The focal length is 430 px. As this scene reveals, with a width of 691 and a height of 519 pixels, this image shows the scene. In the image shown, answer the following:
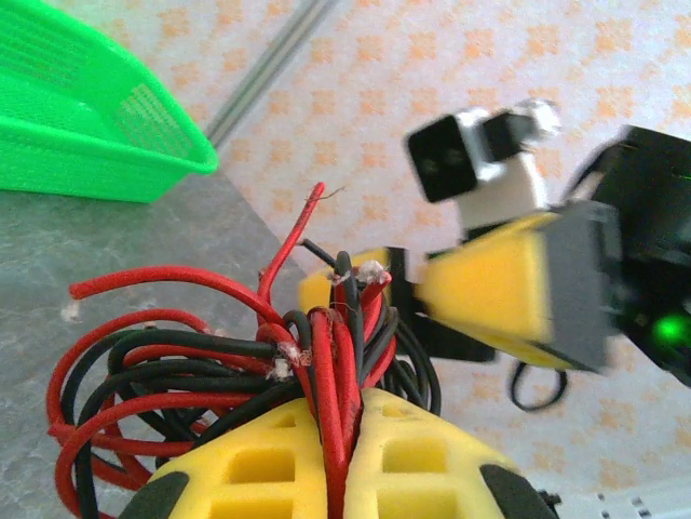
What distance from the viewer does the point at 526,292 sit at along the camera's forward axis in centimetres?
12.6

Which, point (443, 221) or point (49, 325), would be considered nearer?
point (49, 325)

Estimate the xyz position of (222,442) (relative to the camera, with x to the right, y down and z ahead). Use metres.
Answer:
(-0.020, 0.031, 0.071)

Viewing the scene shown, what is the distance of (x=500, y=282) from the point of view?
0.129 m

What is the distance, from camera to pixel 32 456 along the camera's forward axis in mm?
260

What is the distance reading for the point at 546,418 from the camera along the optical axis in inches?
26.26

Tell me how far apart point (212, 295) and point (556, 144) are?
1.820ft

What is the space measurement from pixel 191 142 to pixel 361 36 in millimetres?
390

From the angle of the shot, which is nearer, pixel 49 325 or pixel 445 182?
pixel 445 182

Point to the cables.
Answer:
(194, 367)

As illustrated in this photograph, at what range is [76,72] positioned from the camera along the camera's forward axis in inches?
21.93

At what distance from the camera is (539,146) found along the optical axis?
66.1 centimetres

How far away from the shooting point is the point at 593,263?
0.467 feet

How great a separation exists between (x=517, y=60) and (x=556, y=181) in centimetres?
20.1

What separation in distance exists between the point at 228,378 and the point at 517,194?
173mm

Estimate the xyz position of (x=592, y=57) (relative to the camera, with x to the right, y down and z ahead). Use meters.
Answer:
(0.376, -0.302, 0.628)

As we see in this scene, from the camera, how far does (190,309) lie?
1.514 feet

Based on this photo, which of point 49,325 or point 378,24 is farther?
point 378,24
